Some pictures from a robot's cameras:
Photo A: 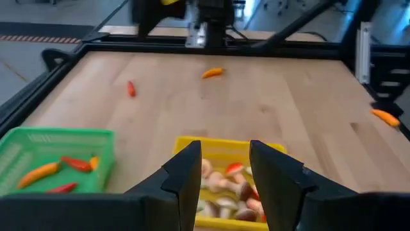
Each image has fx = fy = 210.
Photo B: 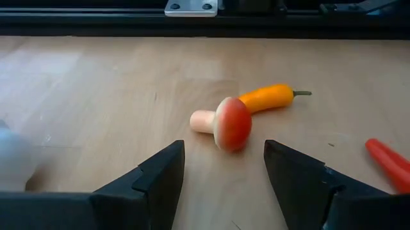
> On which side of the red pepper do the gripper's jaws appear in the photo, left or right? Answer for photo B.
left
